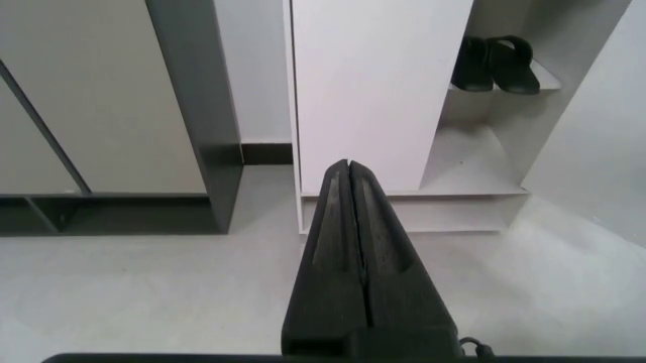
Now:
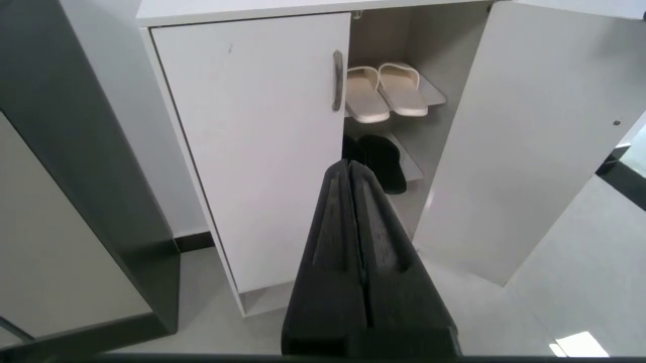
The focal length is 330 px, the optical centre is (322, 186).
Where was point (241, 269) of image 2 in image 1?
[311, 159]
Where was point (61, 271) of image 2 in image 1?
[123, 104]
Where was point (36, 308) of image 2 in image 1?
[96, 151]
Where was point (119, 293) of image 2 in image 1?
[176, 157]
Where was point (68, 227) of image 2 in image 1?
[136, 37]
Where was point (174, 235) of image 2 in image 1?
[241, 140]
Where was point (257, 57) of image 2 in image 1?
out of view
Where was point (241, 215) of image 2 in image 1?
[327, 69]
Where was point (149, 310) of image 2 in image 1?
[204, 191]
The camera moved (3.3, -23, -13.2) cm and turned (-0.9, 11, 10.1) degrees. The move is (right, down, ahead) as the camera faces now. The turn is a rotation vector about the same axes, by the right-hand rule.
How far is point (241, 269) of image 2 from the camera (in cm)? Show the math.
Match in image 1: (311, 159)
Lens distortion: small
Without the rotation = (311, 159) rotated by (0.9, -11, -10.1) degrees = (241, 161)
Parallax in y = 161 - 269 = -108 px
Pixels from centre = 161 - 186 = -25 px
Depth = (focal length * move down - pixels from centre * move ahead) / parallax = (330 * (-23) - (-25) * (-13.2)) / (-108) = (-7590 - 330) / (-108) = -7920 / (-108) = 73.3 cm
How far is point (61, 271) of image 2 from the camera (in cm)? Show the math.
Match in image 1: (123, 104)
Lens distortion: small
Without the rotation = (123, 104) rotated by (0.9, -11, -10.1) degrees = (9, 133)
Parallax in y = 133 - 271 = -138 px
Pixels from centre = 133 - 186 = -53 px
Depth = (focal length * move down - pixels from centre * move ahead) / parallax = (330 * (-23) - (-53) * (-13.2)) / (-138) = (-7590 - 699.6) / (-138) = -8289.6 / (-138) = 60.1 cm
